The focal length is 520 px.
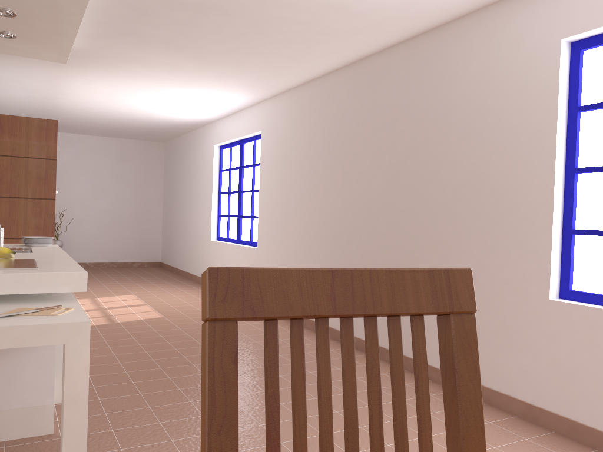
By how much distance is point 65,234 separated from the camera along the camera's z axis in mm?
9657

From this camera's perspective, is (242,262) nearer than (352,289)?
No

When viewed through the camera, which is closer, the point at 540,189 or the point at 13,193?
the point at 540,189

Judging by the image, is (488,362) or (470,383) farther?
(488,362)

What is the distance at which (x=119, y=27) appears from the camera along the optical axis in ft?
13.0

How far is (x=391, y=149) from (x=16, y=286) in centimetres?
280

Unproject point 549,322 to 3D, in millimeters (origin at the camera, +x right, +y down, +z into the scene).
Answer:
(1371, 532, 2885)

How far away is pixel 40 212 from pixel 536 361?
15.2ft

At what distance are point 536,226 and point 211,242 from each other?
5600mm

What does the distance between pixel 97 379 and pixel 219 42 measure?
270 centimetres

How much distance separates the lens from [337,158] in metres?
4.83

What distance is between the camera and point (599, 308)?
2.64m

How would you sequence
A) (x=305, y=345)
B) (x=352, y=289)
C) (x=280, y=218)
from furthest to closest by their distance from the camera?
(x=280, y=218), (x=305, y=345), (x=352, y=289)

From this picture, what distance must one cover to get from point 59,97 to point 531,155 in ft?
18.9

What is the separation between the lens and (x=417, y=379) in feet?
2.04

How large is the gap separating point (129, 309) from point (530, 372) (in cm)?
433

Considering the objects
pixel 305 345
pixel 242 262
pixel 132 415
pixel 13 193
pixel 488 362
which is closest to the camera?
pixel 132 415

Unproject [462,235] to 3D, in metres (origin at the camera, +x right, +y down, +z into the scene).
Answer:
(1.07, 0.06, 3.46)

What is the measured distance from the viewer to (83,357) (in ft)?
7.18

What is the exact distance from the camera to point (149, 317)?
5.48 metres

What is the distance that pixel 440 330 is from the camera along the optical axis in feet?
2.15

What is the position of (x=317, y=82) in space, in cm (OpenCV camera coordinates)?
(16, -143, 518)

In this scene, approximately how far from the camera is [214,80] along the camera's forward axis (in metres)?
5.42
